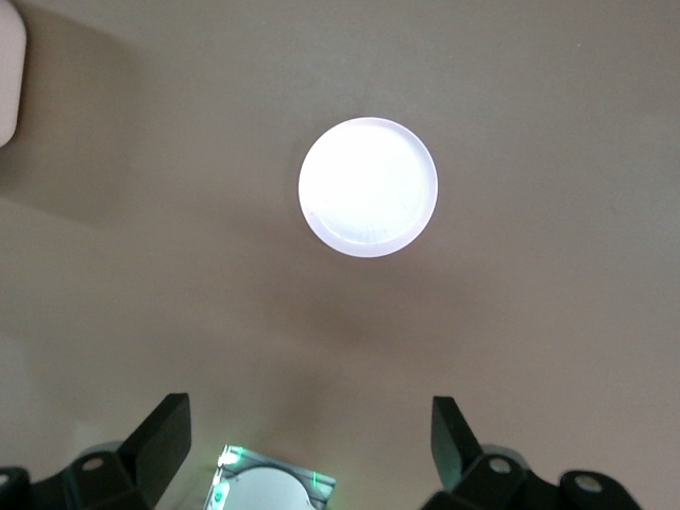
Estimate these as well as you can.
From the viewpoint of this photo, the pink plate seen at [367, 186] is 56.1 centimeters away.
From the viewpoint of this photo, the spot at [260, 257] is 59.5 centimeters away.
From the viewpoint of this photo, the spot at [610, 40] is 50.9 centimeters away.
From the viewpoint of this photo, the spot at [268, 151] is 55.7 centimeters away.
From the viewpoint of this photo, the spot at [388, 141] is 54.2 centimeters away.
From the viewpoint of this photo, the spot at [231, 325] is 62.3 centimeters away.
